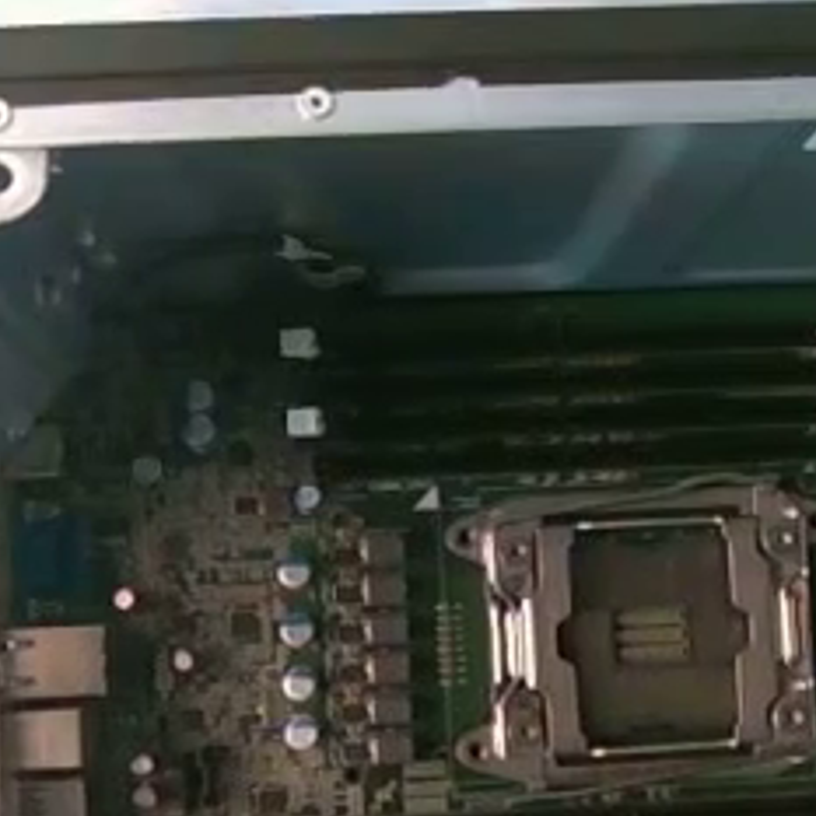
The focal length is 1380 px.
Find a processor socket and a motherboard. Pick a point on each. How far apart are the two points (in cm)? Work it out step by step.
Processor socket: pixel (653, 614), depth ≈ 36.1 cm
Motherboard: pixel (520, 684), depth ≈ 35.8 cm
Difference across the image ≈ 3.9 cm
Depth difference = 36.1 − 35.8 = 0.3 cm
Distance = √(difference across the image² + depth difference²) = √(3.9² + 0.3²) = 3.9 cm
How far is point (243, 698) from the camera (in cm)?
36.0
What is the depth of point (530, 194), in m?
0.290
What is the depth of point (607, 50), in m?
0.218
